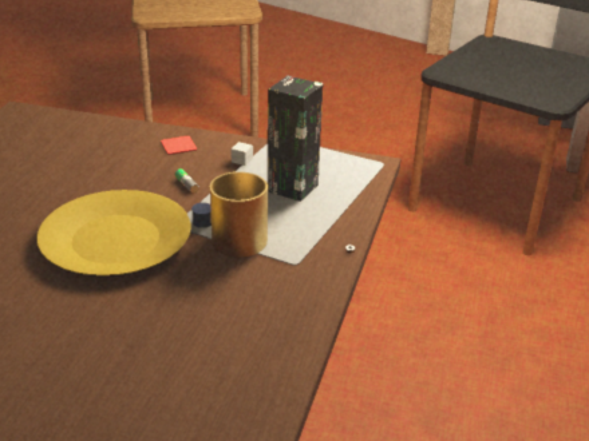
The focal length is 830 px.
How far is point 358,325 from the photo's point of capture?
2171 millimetres

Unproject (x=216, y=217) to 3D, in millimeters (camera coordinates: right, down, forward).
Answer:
(-124, -5, 1307)

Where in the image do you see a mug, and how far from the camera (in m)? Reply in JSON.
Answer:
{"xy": [238, 218], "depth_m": 1.290}

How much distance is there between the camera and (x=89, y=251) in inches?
52.37

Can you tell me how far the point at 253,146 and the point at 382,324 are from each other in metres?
0.74

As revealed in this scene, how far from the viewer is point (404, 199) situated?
106.35 inches

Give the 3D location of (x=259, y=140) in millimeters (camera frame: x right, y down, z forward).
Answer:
(-72, -160, 1673)

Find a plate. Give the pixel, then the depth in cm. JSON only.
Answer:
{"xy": [114, 231], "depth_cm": 138.1}

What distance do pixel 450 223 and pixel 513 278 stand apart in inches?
12.00

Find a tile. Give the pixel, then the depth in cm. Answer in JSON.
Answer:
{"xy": [178, 144], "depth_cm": 164.4}

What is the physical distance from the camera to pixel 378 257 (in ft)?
7.97

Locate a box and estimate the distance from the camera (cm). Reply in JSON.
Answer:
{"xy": [293, 136], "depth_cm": 141.4}

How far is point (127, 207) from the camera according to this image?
1.44 m

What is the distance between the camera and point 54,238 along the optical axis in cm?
134.3

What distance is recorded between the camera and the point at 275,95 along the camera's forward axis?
54.80 inches

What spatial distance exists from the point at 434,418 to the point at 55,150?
3.364ft

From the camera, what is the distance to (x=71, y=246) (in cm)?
134.1

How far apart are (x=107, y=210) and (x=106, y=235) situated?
0.242 feet
